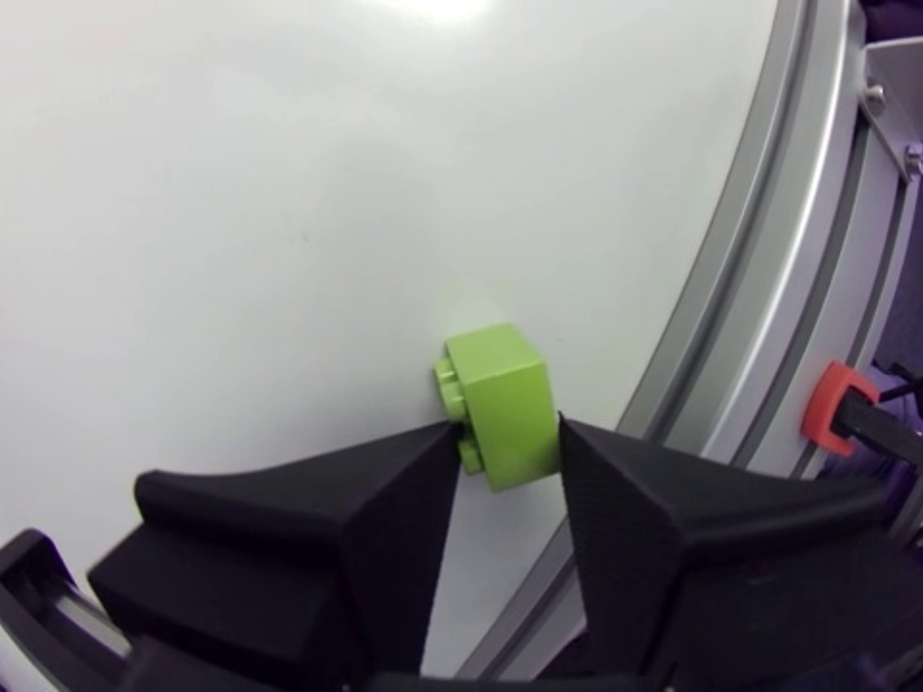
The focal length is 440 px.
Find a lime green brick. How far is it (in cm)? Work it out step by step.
Position in the image: (491, 371)
Edges: (455, 421), (549, 391)
Apparent size = √((549 - 455)² + (421 - 391)²) = 99 px
True size ≈ 2.3 cm
Depth = focal length × true size / apparent size = 440 × 2.3 / 99 = 10.2 cm
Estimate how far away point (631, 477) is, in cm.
6.2
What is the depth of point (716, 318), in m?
0.12
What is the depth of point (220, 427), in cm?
10.8
